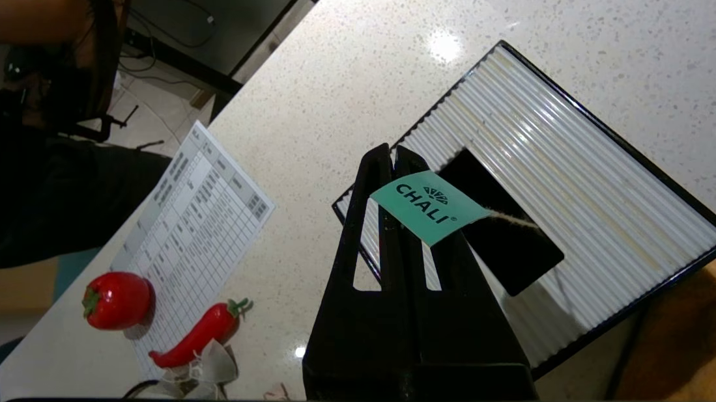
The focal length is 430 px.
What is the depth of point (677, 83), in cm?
30.3
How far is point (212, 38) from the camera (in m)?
1.792
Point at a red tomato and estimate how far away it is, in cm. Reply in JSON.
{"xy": [116, 296], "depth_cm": 52.5}
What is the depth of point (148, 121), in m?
2.111
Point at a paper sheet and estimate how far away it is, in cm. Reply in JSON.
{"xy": [209, 209], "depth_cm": 54.5}
